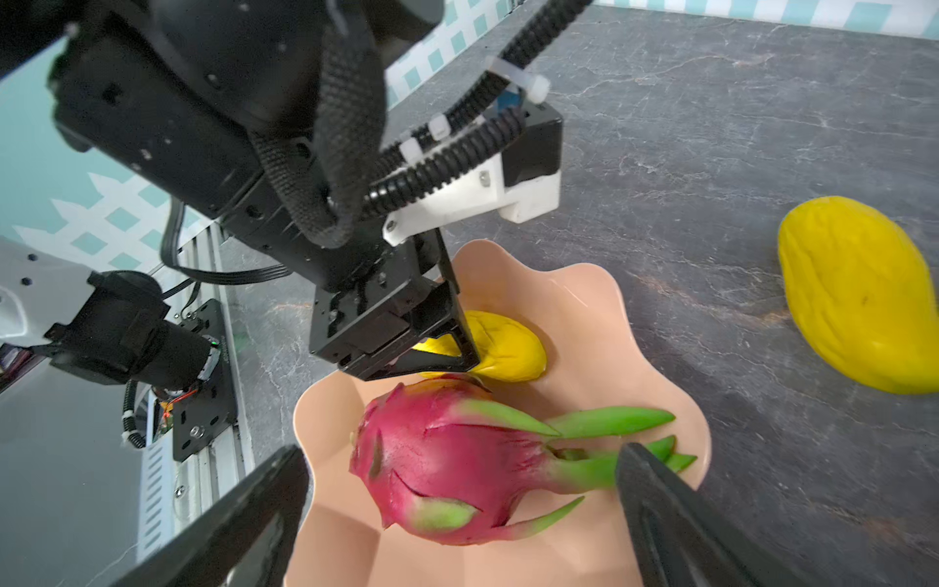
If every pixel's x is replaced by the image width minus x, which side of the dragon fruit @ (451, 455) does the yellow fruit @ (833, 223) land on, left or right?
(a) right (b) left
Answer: (b)
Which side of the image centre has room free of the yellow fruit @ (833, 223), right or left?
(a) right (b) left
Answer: (b)
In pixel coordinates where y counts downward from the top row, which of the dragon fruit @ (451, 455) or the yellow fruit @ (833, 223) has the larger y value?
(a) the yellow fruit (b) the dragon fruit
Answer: (b)
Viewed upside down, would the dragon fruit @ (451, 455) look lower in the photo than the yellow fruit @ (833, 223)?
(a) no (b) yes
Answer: (a)
